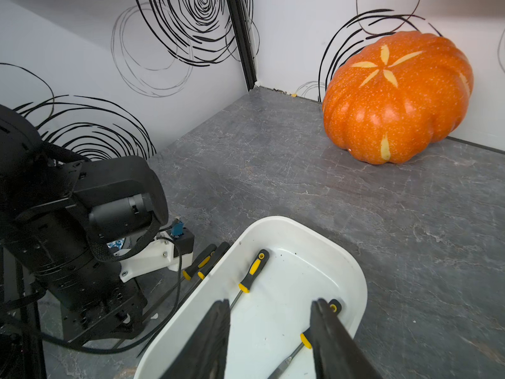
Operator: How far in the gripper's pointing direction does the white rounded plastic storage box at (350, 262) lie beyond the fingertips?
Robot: Approximately 11.9 cm.
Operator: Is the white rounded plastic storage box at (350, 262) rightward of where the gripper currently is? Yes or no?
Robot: yes
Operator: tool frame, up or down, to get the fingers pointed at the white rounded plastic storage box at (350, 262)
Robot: Down.
